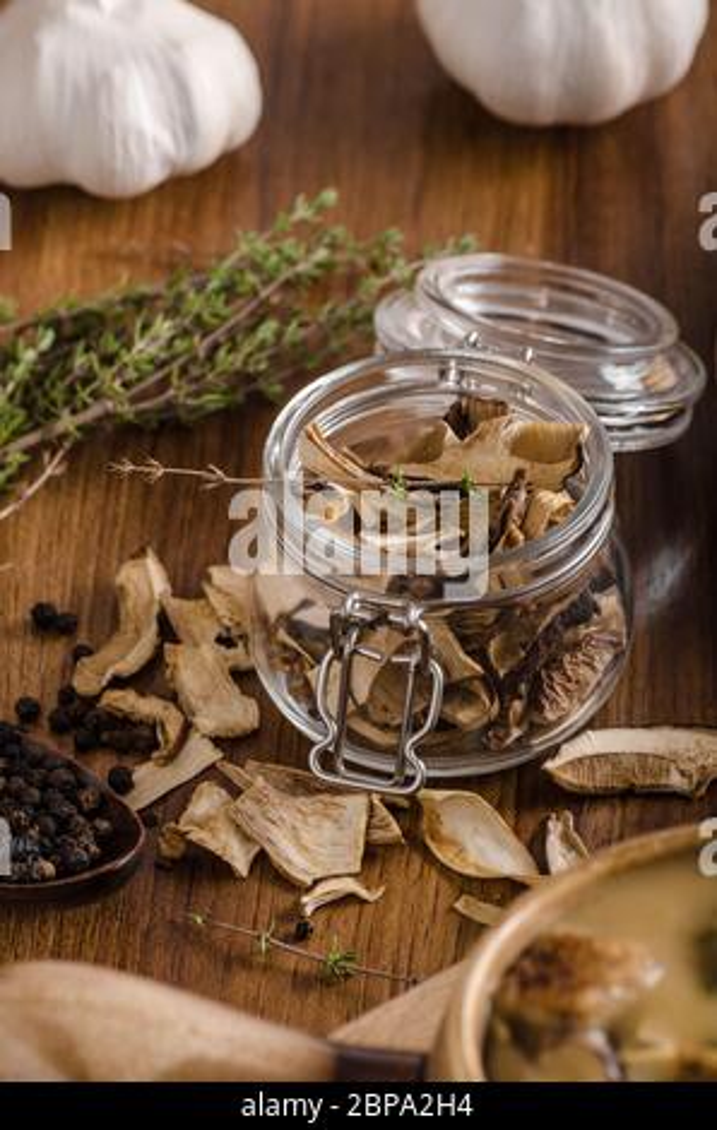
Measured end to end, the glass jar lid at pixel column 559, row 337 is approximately 8.4 cm.
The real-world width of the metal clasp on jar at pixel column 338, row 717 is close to 2.9 cm.
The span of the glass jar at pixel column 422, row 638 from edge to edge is 8.8 cm.
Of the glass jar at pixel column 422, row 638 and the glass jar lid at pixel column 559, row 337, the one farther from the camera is the glass jar lid.
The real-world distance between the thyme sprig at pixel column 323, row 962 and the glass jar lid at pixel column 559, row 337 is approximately 20.6 cm.
